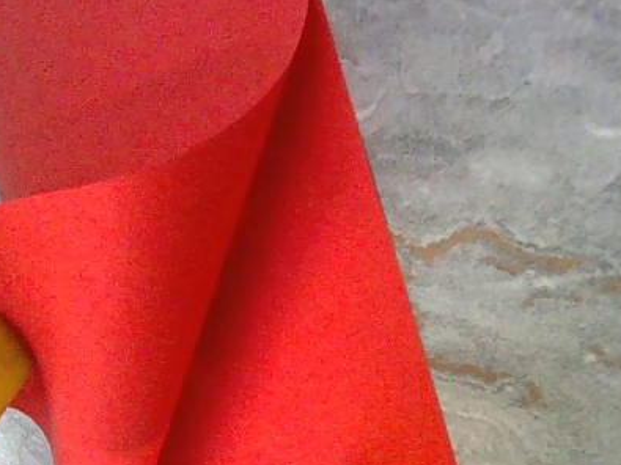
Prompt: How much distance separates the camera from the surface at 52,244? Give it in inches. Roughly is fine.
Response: The camera is 3in from the surface at 52,244.

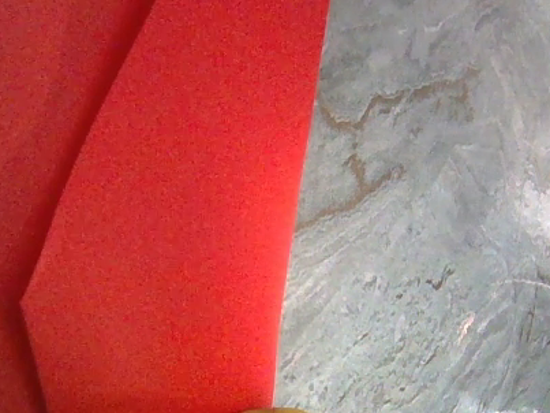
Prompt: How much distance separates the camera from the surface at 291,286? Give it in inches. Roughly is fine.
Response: The camera is 4in from the surface at 291,286.

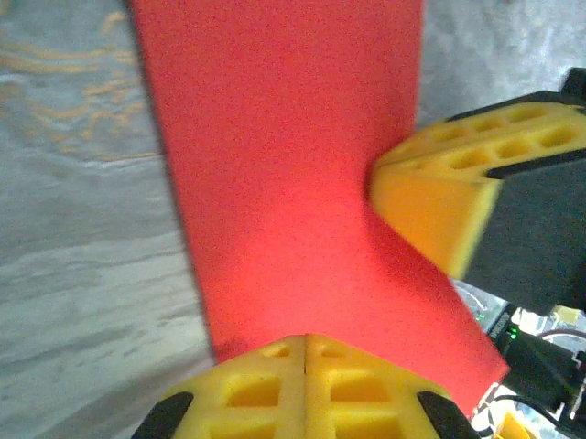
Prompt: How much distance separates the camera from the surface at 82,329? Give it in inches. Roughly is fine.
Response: The camera is 3in from the surface at 82,329.

